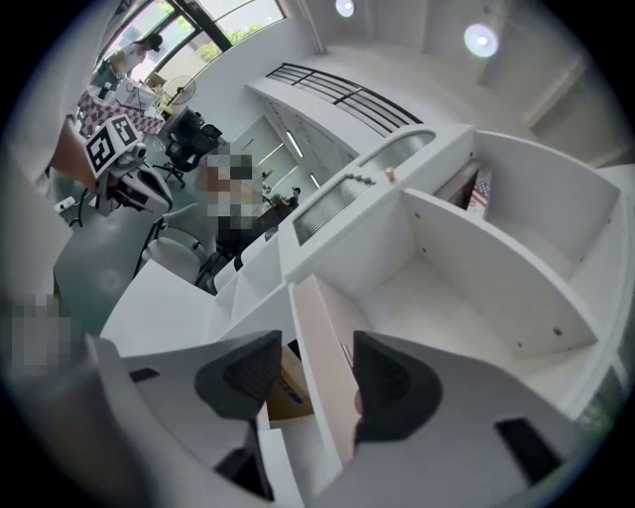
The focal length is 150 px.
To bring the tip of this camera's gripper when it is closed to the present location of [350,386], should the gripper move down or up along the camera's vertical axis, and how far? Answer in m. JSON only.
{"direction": "down", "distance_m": 0.096}

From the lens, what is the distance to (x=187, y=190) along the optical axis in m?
2.141

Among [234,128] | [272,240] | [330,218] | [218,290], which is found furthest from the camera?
[234,128]

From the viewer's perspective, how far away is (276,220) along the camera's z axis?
6.206ft

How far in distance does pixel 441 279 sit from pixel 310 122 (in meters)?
3.045

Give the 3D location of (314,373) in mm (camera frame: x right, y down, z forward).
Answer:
(-5, 159, 172)

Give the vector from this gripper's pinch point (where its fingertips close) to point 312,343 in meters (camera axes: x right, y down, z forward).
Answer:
(-0.002, 0.076, 0.094)

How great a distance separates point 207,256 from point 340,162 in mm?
2813

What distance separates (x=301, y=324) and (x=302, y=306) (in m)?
0.034

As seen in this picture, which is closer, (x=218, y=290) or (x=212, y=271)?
(x=218, y=290)

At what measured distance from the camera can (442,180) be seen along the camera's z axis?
279mm

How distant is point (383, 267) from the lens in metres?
0.393

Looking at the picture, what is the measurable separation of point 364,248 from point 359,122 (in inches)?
98.16

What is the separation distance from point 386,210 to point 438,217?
0.340 feet

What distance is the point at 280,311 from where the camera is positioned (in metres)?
0.379

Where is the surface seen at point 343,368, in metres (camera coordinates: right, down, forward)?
(0.031, 0.136, 0.154)

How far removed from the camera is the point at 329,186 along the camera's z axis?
0.472m

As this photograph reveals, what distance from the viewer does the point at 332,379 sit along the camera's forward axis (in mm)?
153

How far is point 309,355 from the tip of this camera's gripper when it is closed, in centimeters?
12.5

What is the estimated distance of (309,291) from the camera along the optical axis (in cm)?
26.6

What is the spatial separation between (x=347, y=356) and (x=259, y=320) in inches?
12.02

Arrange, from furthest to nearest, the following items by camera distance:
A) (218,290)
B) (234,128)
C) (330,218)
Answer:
(234,128) > (218,290) > (330,218)

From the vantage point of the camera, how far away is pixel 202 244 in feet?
3.496

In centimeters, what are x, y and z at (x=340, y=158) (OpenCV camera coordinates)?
(43.0, -183.7, 253.1)

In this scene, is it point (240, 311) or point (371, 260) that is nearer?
point (371, 260)

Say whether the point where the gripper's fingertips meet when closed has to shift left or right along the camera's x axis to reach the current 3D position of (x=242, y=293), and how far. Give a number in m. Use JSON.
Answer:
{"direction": "left", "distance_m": 0.275}
